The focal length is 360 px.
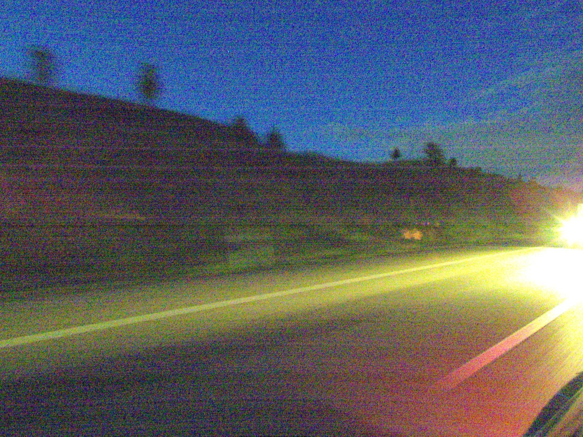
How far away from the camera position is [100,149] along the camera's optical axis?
17.1 m

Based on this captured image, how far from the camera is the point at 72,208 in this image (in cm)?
1258

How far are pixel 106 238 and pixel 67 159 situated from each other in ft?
18.8

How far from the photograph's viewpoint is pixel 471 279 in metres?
8.68

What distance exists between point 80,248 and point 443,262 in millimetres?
11537

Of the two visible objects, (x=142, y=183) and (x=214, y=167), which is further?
(x=214, y=167)

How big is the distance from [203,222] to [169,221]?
1477 millimetres

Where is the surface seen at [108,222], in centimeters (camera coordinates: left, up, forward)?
(660, -15, 1277)

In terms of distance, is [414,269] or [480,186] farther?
[480,186]

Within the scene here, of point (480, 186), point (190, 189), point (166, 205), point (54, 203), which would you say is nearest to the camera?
point (54, 203)

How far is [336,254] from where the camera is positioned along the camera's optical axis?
15.2 m

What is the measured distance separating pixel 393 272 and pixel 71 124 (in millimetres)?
17866

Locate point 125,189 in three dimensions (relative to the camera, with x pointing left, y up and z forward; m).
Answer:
(6.98, 1.18, 14.89)

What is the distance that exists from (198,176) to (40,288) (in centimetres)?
1152

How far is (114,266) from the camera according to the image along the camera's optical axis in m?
10.1

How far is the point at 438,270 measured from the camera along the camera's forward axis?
10252 mm

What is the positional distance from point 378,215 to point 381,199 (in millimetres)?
3599

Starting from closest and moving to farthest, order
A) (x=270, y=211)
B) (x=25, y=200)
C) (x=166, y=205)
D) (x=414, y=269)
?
(x=414, y=269) < (x=25, y=200) < (x=166, y=205) < (x=270, y=211)

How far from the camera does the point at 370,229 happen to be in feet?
71.7

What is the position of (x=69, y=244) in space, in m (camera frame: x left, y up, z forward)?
(6.86, -0.76, 10.89)

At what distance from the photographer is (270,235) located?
16662 millimetres

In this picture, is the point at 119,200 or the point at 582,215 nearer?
the point at 119,200

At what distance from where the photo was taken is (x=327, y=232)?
63.6 ft
